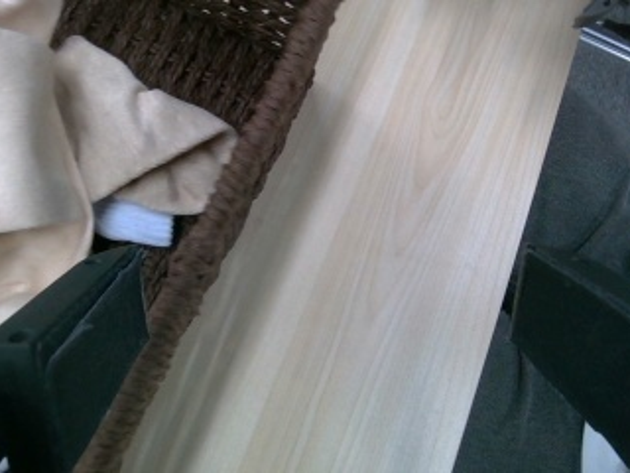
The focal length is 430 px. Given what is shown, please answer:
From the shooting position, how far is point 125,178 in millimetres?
197

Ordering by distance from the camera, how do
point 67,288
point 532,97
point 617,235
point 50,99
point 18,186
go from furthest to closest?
point 617,235, point 532,97, point 50,99, point 18,186, point 67,288

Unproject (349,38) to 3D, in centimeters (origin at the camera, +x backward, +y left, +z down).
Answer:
(-27.4, -2.1, -12.6)

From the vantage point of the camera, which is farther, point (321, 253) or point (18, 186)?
point (321, 253)

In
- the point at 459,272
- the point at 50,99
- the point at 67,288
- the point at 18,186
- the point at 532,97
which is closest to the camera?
the point at 67,288

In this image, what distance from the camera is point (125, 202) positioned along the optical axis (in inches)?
8.06

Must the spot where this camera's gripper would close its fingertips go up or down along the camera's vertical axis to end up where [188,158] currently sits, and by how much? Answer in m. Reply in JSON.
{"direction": "up", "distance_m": 0.046}

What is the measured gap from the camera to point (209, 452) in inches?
8.25

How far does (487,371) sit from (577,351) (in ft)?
0.895

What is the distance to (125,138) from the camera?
0.645 ft

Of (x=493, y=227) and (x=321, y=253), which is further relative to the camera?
(x=493, y=227)

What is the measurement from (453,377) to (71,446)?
219 millimetres

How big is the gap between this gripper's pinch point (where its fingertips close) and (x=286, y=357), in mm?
128

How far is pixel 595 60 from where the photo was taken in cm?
111.8

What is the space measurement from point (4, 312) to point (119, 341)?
12.8 cm

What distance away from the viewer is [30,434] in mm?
58

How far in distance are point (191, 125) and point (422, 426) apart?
19.9 centimetres

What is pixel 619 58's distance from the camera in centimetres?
113.4

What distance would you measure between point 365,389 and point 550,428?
6.95 inches

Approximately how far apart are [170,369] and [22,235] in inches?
3.70

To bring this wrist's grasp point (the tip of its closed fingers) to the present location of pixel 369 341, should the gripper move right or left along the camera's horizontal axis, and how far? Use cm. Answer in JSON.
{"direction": "right", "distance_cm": 2.7}

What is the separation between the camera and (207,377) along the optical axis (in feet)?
0.709

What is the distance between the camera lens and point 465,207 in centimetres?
26.7

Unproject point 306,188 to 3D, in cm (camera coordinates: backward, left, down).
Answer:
(-24.7, 0.6, -2.8)

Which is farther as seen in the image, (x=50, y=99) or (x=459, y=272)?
(x=459, y=272)

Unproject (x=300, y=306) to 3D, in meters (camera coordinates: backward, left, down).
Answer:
(-0.234, 0.009, 0.038)

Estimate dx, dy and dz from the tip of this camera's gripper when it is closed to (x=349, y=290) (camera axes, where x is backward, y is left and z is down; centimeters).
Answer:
(-12.7, -1.7, 2.3)
